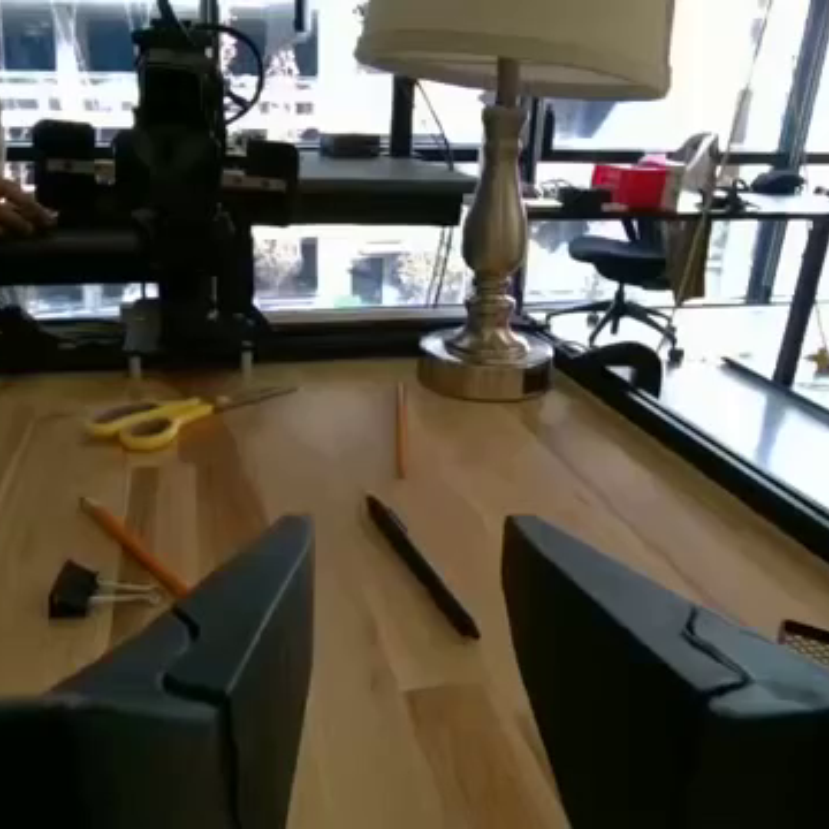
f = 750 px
1. Which is horizontally closer to the image's left edge, the orange pencil at (90,505) or the dark pen at (383,514)?
a. the orange pencil b. the dark pen
a
2. If the orange pencil at (90,505) were moved slightly leftward in the frame, would it get farther from the dark pen at (383,514) in the image?
a. no b. yes
b
